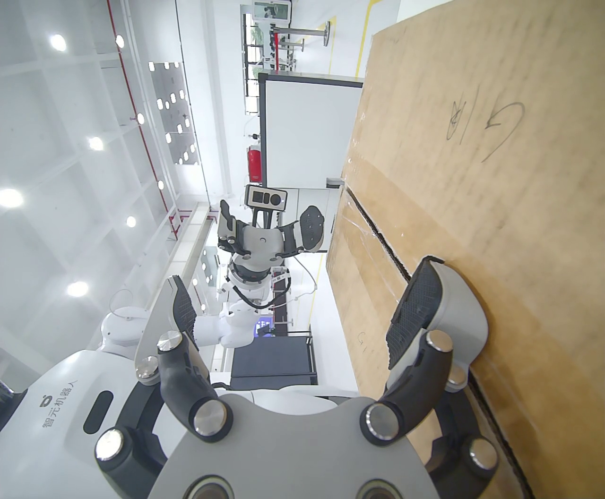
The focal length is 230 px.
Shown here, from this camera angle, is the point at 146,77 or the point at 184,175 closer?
the point at 146,77

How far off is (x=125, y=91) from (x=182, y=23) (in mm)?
1764

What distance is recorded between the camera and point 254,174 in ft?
2.990

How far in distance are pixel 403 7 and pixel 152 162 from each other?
20.708 feet

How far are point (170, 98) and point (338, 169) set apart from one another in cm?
591.2

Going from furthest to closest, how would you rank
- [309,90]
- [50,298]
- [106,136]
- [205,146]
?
[205,146], [106,136], [50,298], [309,90]

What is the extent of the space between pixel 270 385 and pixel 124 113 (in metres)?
5.726

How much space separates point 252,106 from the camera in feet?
16.187

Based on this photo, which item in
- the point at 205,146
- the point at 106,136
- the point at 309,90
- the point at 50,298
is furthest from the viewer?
the point at 205,146

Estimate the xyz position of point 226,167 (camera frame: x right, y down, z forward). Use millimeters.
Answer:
(-1925, -2171, 5946)

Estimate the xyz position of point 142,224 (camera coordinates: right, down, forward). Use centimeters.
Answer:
(-349.2, -58.8, 499.8)

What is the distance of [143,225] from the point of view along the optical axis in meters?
5.053

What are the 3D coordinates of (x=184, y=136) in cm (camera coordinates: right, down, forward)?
(-280.8, -278.8, 543.7)

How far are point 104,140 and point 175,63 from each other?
2129 mm

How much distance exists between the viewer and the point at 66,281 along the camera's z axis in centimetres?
342.1

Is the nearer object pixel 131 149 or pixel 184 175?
pixel 131 149

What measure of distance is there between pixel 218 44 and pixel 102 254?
4.552m

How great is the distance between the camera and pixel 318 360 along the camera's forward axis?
7.343 feet

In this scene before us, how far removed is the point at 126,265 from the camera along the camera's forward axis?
15.037 feet

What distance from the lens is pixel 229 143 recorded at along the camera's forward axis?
17.896ft

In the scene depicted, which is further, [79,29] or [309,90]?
[79,29]

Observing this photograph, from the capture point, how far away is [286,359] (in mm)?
2130

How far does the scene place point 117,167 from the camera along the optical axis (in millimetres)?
4348
